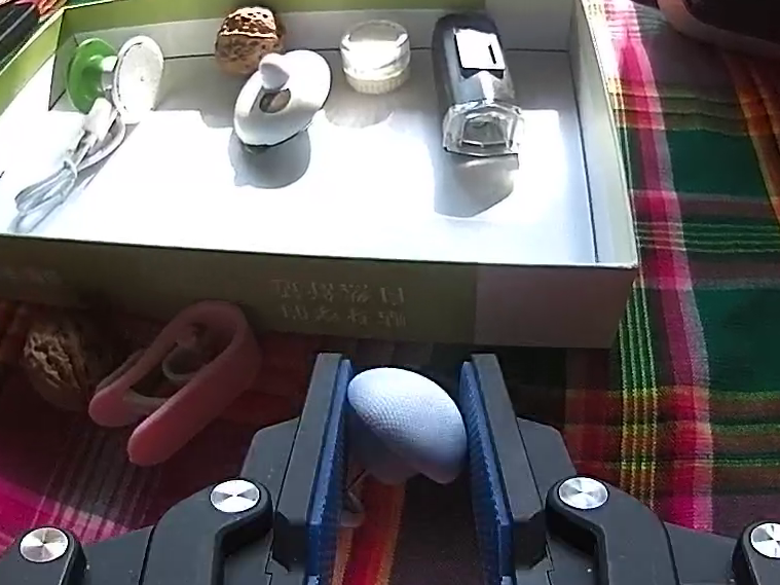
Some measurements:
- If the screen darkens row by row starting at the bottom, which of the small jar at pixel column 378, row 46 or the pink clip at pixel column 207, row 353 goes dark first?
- the pink clip
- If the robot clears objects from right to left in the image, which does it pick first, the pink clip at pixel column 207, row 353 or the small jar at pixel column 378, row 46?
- the small jar
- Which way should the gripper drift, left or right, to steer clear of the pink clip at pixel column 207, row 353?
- right
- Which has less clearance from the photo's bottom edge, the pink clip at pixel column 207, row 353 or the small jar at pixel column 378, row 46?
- the pink clip
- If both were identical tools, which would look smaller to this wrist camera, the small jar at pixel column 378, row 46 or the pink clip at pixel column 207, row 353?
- the small jar
